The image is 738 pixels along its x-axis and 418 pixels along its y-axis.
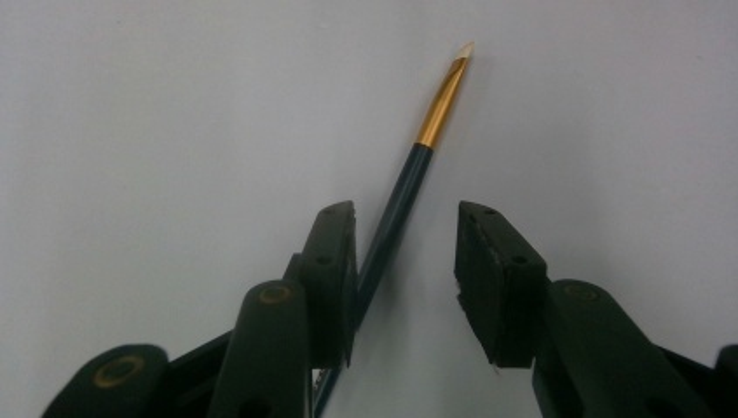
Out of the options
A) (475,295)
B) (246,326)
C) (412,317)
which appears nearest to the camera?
(246,326)

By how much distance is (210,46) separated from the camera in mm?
147

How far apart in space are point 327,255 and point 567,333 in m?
0.046

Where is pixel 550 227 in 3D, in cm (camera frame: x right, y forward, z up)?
(6.3, 13.0, -0.6)

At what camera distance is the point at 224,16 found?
5.86 inches

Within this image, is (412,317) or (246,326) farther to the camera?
(412,317)

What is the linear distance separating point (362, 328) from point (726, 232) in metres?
0.129

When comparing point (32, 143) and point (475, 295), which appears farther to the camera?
point (32, 143)

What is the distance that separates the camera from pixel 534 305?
0.242ft

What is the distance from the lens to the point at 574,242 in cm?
12.9

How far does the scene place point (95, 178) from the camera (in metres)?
0.139

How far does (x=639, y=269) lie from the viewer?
12.7cm

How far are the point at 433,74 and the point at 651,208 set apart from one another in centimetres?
9.0

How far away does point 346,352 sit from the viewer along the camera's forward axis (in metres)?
0.080

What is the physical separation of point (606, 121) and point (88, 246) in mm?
192

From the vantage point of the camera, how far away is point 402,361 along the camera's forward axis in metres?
0.124

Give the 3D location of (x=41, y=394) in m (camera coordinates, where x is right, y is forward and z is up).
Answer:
(-0.110, 0.127, -0.063)
